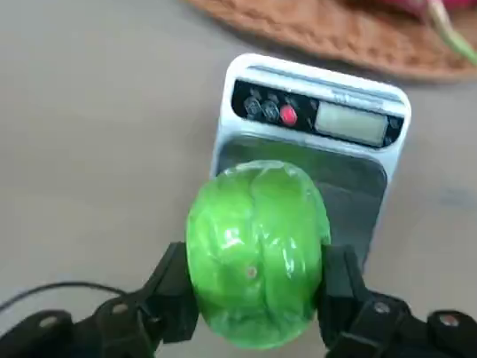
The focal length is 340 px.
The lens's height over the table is 29.1 cm.
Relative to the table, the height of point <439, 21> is 9.0 cm.
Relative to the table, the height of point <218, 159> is 2.4 cm.
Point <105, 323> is 21.6 cm above the table.
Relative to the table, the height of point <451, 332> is 21.8 cm.
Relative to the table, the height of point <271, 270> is 19.4 cm.
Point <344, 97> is 1.8 cm above the table.
